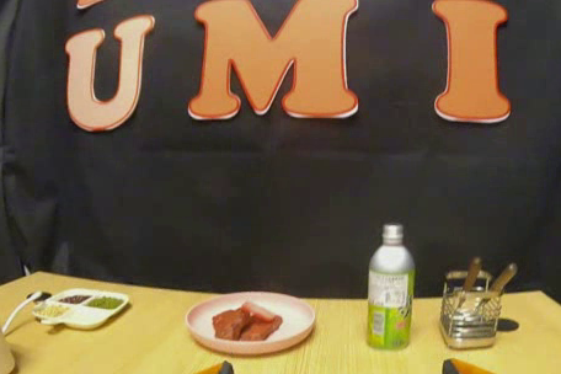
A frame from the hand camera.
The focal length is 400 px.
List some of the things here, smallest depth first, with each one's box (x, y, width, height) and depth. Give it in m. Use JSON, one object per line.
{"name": "metal utensil holder", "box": [439, 271, 63, 78], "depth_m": 0.513}
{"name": "green bottle", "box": [367, 224, 49, 125], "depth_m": 0.514}
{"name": "white plate", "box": [33, 288, 97, 40], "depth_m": 0.536}
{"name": "brown meat piece", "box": [212, 309, 41, 32], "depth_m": 0.542}
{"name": "pink plate", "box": [186, 292, 130, 64], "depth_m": 0.617}
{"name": "orange letter", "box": [65, 15, 90, 117], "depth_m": 0.863}

